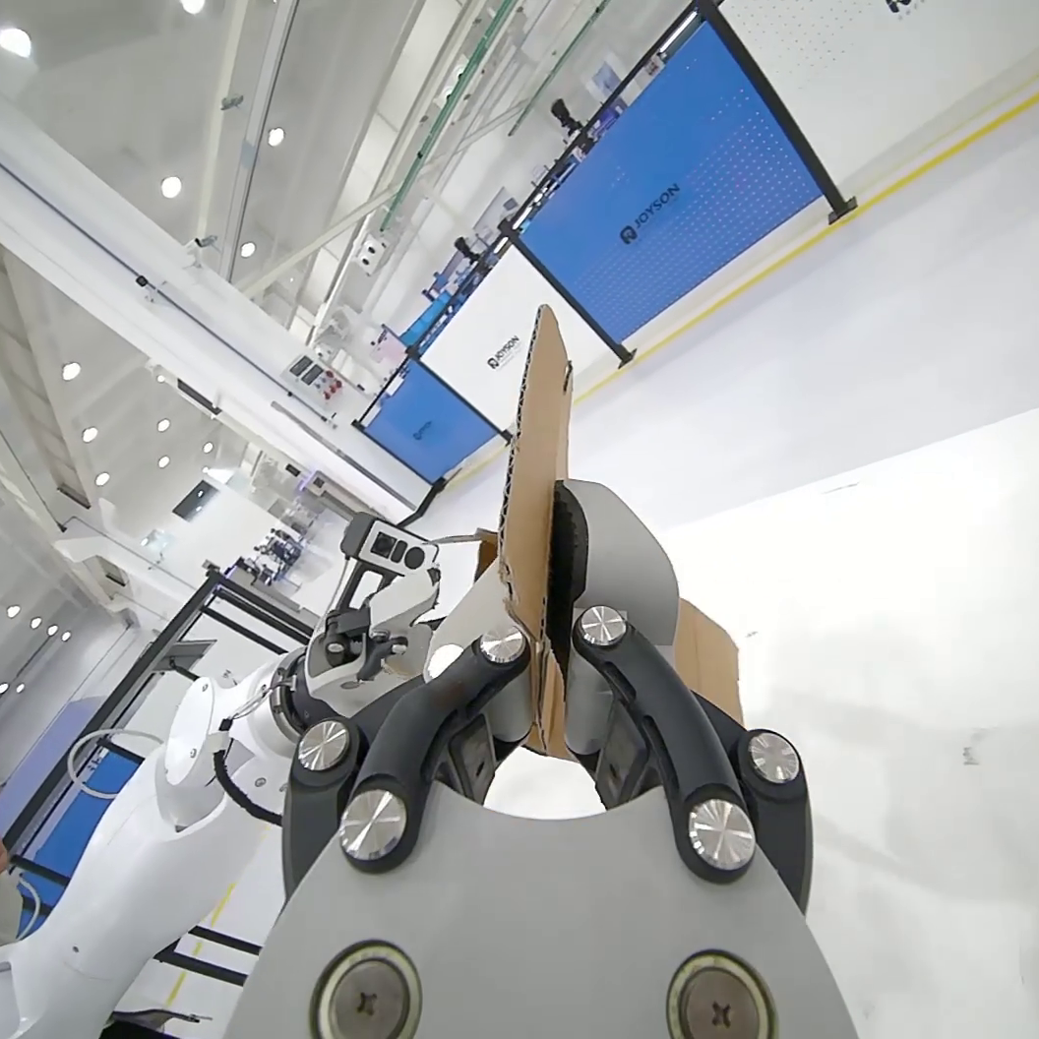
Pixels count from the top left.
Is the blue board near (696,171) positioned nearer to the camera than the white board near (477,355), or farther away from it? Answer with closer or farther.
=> closer
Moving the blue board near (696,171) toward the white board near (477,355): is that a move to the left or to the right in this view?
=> left
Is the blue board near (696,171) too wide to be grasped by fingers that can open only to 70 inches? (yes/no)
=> no
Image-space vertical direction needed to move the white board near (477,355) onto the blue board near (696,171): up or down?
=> up
